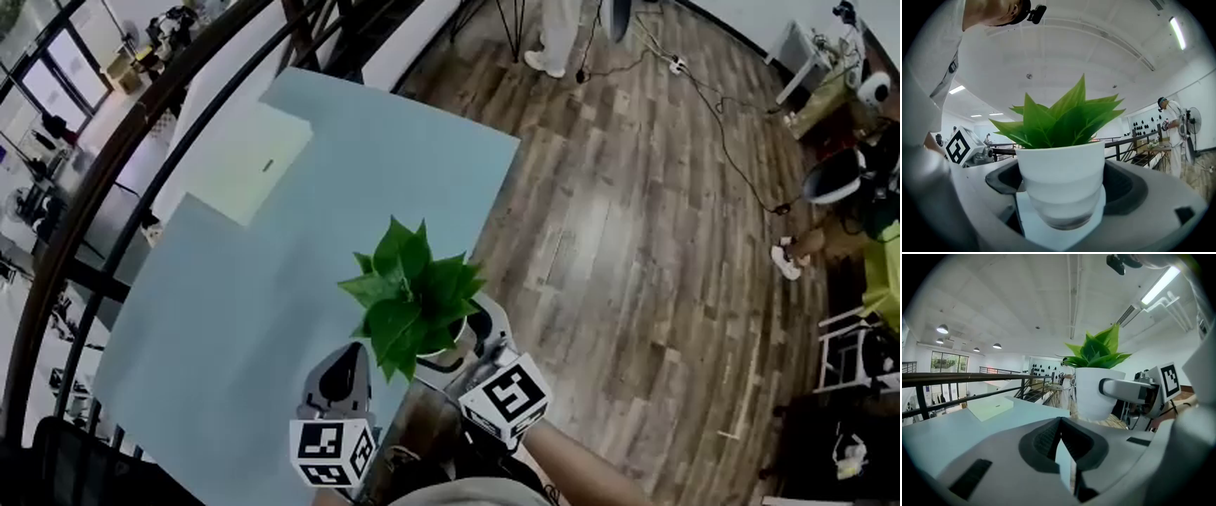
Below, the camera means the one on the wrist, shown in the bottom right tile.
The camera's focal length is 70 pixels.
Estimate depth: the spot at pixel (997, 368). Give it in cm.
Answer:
about 464.2 cm
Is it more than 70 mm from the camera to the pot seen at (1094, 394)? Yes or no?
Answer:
yes
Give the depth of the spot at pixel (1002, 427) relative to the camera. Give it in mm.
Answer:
about 334 mm
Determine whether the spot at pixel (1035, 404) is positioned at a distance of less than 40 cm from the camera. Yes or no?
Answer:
no
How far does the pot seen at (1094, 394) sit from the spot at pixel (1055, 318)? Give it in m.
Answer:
about 3.739 m
